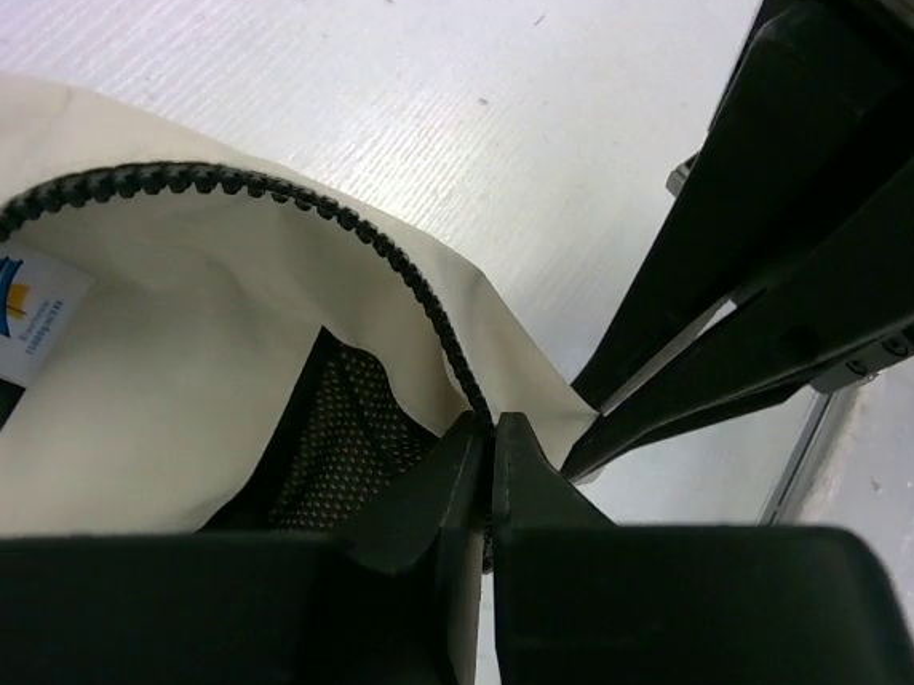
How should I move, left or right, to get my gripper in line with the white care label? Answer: Left
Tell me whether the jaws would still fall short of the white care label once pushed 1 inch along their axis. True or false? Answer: True
